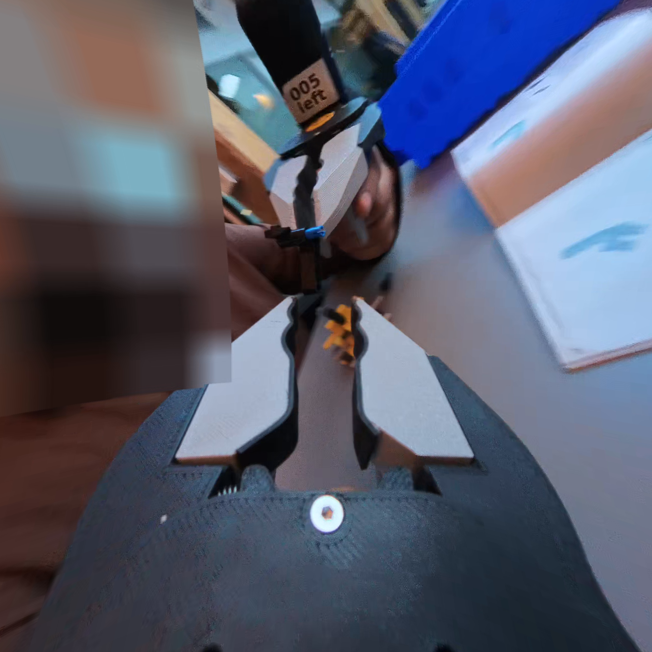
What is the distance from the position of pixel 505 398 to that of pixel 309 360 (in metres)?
0.23

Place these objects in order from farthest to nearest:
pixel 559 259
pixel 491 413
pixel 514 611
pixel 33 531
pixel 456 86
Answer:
pixel 456 86 → pixel 33 531 → pixel 559 259 → pixel 491 413 → pixel 514 611

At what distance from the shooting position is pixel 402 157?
378 millimetres

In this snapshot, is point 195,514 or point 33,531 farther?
point 33,531

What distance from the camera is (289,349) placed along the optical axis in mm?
103

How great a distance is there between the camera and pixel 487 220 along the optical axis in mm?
213

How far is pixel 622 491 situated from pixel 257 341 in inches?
5.04

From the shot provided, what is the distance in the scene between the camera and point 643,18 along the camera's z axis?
0.463 feet

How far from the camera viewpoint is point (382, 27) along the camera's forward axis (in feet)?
12.81

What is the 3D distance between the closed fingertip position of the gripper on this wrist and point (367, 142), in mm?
97

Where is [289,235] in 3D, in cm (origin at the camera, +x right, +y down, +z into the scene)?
(-1.7, -4.2, 12.8)

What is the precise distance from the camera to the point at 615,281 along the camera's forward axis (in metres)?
0.12

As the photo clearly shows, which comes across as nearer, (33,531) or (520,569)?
(520,569)

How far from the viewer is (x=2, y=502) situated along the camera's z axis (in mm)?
210

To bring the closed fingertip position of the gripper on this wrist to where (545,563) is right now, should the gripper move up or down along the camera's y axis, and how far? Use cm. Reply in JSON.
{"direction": "down", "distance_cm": 5.5}

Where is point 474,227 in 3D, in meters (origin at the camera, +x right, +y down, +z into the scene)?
(0.120, -0.079, 0.220)

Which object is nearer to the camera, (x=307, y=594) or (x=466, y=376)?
(x=307, y=594)

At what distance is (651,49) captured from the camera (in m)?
0.14

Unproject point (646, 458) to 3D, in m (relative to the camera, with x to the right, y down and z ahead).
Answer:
(0.101, 0.042, 0.086)

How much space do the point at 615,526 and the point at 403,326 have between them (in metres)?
0.15

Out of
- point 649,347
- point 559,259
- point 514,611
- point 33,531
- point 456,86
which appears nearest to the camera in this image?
point 514,611

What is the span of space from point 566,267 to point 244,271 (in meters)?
0.38

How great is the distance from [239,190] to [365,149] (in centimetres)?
102.6

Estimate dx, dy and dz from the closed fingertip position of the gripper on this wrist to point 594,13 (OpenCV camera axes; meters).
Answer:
(0.235, -0.260, 0.087)

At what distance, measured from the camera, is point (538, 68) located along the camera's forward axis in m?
0.28

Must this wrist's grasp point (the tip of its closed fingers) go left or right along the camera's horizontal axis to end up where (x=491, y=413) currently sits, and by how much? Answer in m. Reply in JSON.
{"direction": "right", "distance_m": 0.045}
